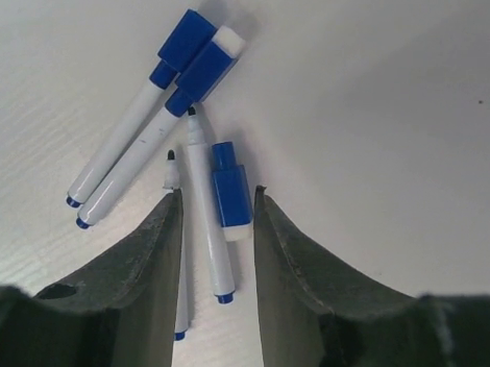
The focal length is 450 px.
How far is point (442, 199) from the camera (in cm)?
17.6
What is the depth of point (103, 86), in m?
0.203
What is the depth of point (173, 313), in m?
0.113
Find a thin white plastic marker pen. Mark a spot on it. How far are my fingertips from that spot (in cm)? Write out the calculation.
Where the fingertips would meet: pixel (217, 201), depth ≈ 14.9 cm
Thin white plastic marker pen: pixel (192, 32), depth ≈ 17.9 cm
Forward = object depth - fingertip depth = 17.9 - 14.9 = 3.0 cm
Right of the fingertips ≈ -1.1 cm
Down from the fingertips ≈ -6.4 cm
Straight-line distance = √(forward² + right² + down²) = √(3.0² + (-1.1)² + (-6.4)²) = 7.2 cm
